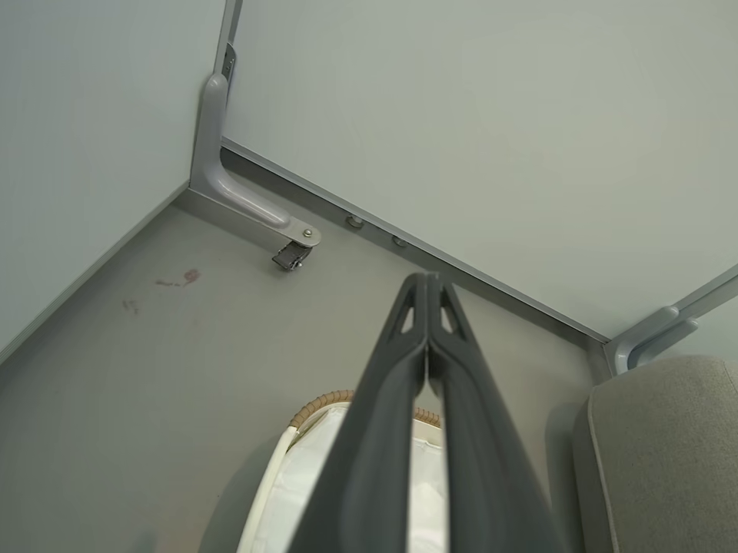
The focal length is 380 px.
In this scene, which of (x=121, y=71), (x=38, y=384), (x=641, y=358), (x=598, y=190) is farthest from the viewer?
(x=641, y=358)

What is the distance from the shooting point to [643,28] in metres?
0.428

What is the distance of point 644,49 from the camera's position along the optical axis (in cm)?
44.4

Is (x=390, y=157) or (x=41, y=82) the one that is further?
(x=390, y=157)

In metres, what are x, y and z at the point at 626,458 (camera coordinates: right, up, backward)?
(0.372, -0.265, -0.497)

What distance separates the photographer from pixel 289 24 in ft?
1.742

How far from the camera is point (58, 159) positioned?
0.322m

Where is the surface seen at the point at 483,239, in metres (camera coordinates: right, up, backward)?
(0.227, 0.074, -0.716)

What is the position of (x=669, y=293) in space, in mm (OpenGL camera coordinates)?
(631, -36, -707)

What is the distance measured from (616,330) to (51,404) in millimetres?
1000

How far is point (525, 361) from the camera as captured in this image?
781mm

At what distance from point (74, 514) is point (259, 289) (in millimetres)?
341

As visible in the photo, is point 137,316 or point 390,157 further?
point 390,157

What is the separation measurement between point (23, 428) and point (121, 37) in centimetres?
40.3

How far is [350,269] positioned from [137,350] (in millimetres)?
363

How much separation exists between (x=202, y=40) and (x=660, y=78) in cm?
59.6

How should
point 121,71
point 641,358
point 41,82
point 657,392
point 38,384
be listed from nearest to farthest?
point 41,82 < point 121,71 < point 38,384 < point 657,392 < point 641,358

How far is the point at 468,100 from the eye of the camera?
1.794ft

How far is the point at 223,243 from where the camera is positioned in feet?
2.160

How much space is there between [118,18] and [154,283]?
14.25 inches

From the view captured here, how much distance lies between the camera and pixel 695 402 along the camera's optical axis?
44.9 cm

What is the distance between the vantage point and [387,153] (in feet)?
2.090

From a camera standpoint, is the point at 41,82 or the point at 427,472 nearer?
the point at 41,82
